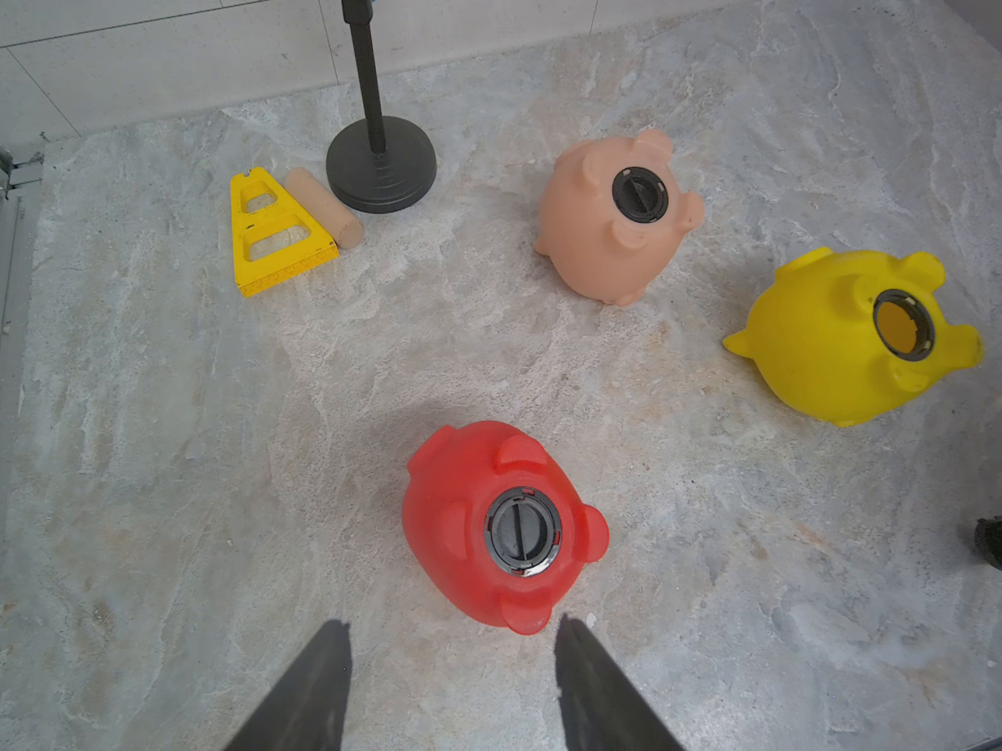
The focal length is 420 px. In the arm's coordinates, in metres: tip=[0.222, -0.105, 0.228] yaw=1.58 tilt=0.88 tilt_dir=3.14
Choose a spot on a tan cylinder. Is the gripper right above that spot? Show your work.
Tan cylinder: at (323, 208)
Going straight down, the gripper lands at: (452, 606)
Offset right in the image ~ -0.119 m
Offset up in the image ~ 0.314 m
Image right, in the arm's axes = (cos(yaw), sin(yaw)) = (cos(1.58), sin(1.58)) = (-0.009, 1.000)
Image up, in the arm's axes = (-sin(yaw), cos(yaw)) = (-1.000, -0.009)
Move = offset right * image right + offset up * image up = -0.119 * (-0.009, 1.000) + 0.314 * (-1.000, -0.009) = (-0.313, -0.122) m
Goal = tip + move = (0.222, -0.105) + (-0.313, -0.122) = (-0.091, -0.227) m
Length of the move = sqrt((-0.313)**2 + (-0.122)**2) = 0.336 m
Lined up (within 0.02 m)? 0.336 >= 0.02, so no
